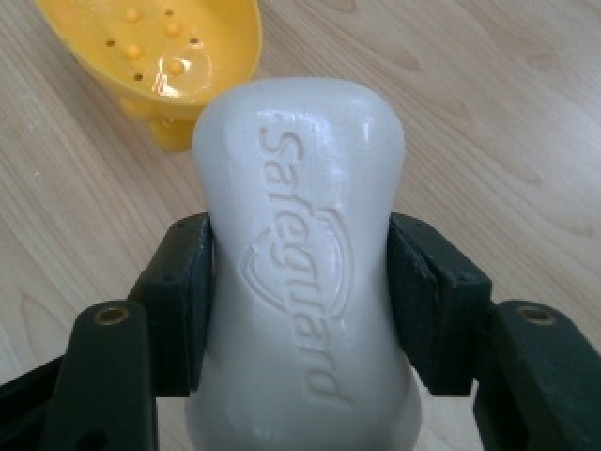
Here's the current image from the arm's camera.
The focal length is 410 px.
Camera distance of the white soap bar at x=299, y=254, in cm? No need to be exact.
8 centimetres.
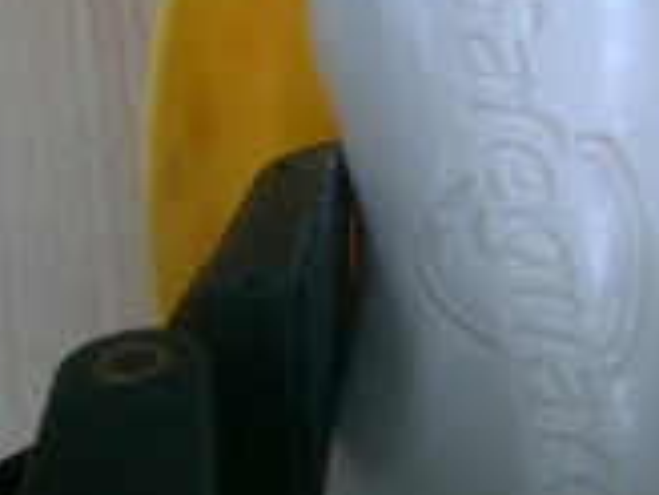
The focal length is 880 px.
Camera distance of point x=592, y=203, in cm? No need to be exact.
8 centimetres.
